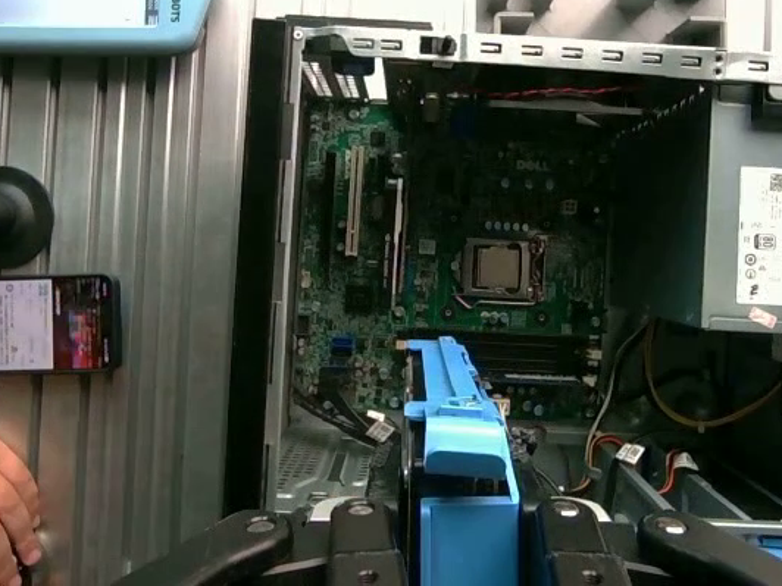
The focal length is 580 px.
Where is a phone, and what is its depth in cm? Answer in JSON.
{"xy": [55, 322], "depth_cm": 46.1}
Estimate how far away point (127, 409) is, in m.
0.474
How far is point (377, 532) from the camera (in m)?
0.101
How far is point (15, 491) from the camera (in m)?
0.449
